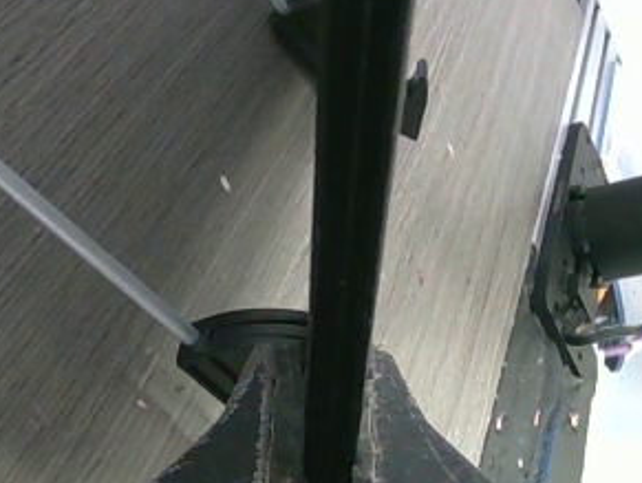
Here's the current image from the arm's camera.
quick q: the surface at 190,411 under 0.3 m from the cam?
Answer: yep
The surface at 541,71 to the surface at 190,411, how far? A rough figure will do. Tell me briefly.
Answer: Estimated: 0.44 m.
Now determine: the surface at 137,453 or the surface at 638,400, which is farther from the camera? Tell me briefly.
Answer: Looks like the surface at 638,400.
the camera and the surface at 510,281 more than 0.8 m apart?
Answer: nope
